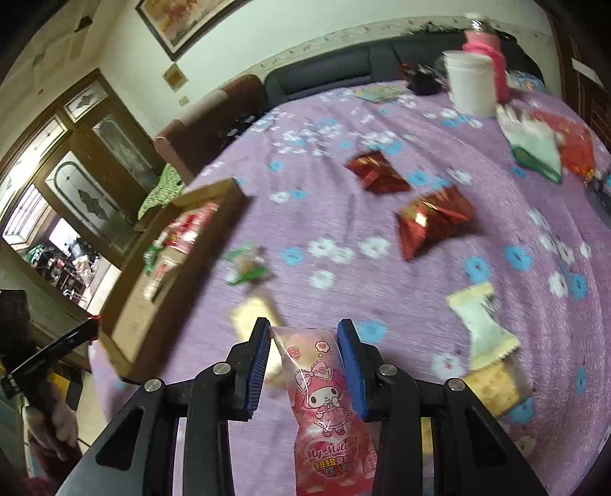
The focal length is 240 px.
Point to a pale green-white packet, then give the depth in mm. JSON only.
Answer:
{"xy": [481, 324], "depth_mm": 103}

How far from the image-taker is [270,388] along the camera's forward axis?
157 mm

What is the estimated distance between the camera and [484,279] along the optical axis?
13.2 centimetres

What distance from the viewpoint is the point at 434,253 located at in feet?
0.537

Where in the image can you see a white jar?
(472, 86)

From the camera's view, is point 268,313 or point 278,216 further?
point 278,216

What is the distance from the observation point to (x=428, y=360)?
124mm

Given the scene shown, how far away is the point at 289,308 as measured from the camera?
7.65 inches

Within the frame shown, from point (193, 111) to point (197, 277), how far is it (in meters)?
1.427

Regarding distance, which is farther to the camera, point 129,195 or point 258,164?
point 129,195

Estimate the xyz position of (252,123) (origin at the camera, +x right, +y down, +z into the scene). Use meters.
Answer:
(-0.328, -0.937, 1.342)

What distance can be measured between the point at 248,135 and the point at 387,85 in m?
0.389

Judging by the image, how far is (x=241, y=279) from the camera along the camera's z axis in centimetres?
22.4

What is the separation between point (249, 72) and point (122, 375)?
2.145 m

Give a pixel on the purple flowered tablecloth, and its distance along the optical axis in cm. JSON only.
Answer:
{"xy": [382, 214], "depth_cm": 21.0}

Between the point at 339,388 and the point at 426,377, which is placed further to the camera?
the point at 426,377

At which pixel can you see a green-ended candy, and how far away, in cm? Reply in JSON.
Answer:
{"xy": [248, 267], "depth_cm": 22.8}

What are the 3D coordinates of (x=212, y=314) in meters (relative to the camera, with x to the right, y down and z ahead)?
(-0.093, 0.053, 0.228)

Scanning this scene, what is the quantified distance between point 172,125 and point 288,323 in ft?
4.810

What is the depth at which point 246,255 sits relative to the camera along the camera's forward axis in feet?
0.844

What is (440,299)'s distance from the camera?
0.143 metres
